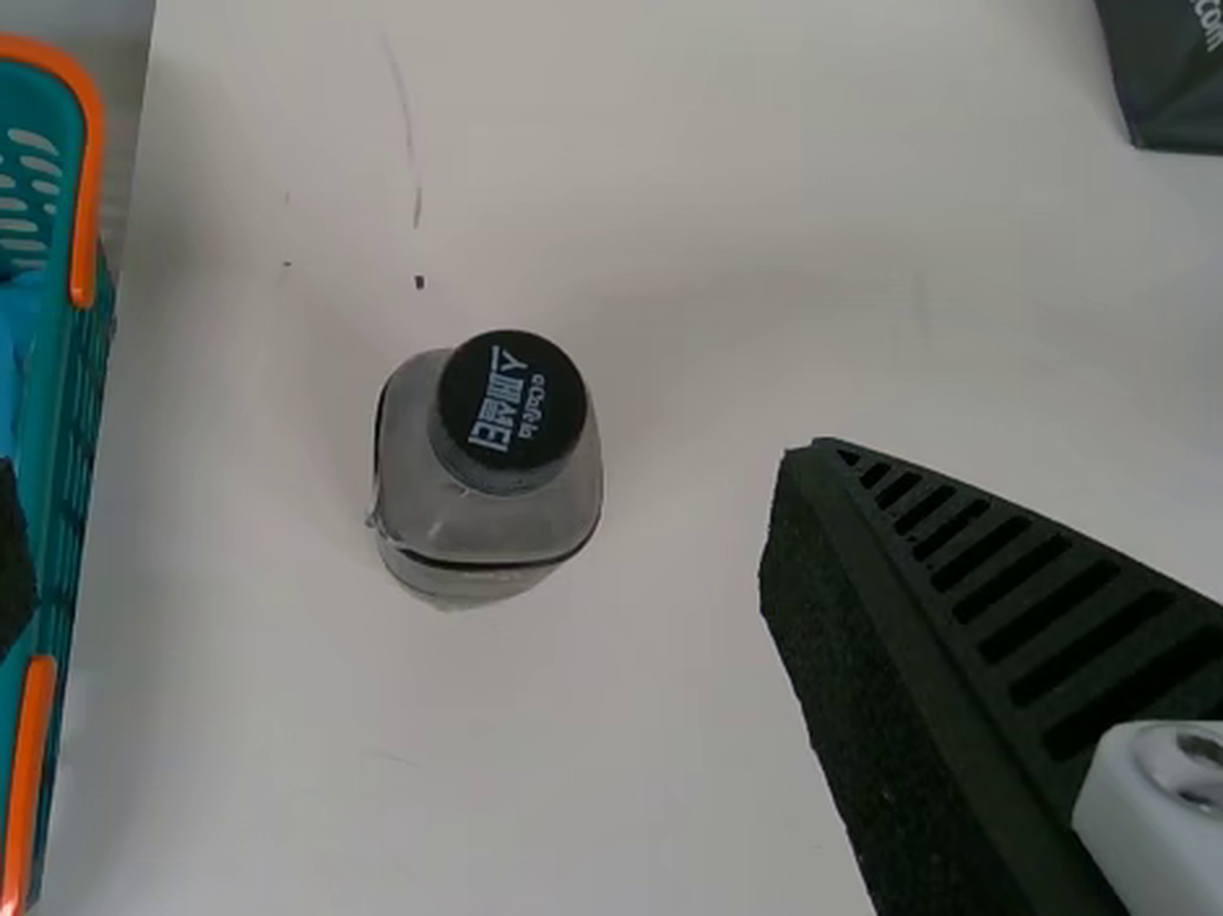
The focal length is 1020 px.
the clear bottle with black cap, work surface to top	0.167 m.
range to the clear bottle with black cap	0.244 m.
